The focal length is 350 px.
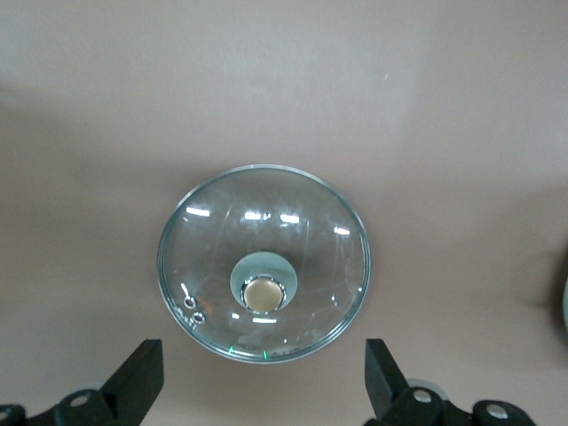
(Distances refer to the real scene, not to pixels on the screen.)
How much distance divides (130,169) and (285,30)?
211 mm

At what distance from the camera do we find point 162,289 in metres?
0.385

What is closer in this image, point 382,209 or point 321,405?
point 382,209

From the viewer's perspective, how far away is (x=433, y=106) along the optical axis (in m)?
0.355

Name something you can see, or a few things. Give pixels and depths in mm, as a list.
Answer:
- lid (266,223): 379 mm

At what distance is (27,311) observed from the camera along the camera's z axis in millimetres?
394

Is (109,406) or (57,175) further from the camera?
(57,175)

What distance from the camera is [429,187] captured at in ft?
1.238

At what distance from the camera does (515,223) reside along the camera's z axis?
39.3 cm

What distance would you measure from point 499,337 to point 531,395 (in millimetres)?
106

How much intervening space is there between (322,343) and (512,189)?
0.281 meters

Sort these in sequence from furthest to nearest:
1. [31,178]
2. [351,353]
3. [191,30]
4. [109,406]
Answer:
[351,353] → [31,178] → [191,30] → [109,406]

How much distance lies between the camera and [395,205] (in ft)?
1.249

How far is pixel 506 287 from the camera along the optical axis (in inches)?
16.28

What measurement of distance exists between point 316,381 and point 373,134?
309 millimetres

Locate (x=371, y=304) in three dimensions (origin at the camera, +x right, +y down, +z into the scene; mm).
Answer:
(101, 105, 411)

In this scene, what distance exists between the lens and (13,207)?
1.190 feet

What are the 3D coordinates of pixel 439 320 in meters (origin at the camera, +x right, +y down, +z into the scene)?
(0.188, 0.128, 0.421)
